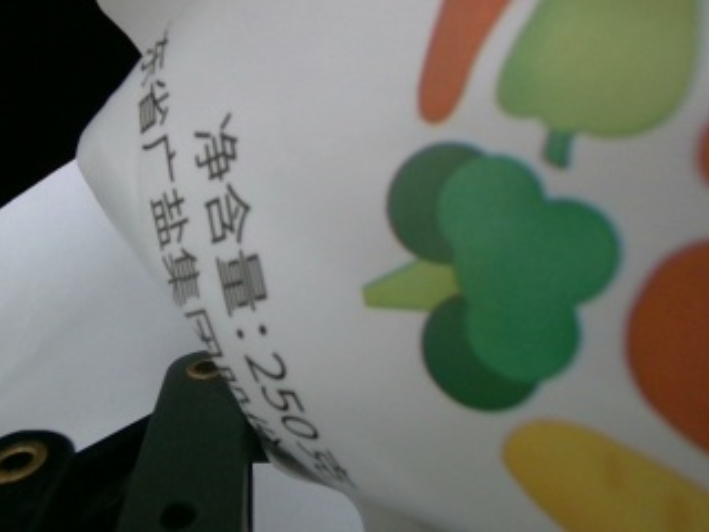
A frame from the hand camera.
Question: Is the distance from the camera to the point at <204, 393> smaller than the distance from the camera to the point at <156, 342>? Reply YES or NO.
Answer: YES

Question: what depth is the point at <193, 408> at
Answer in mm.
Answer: Around 79 millimetres

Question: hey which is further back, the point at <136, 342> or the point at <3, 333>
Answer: The point at <3, 333>

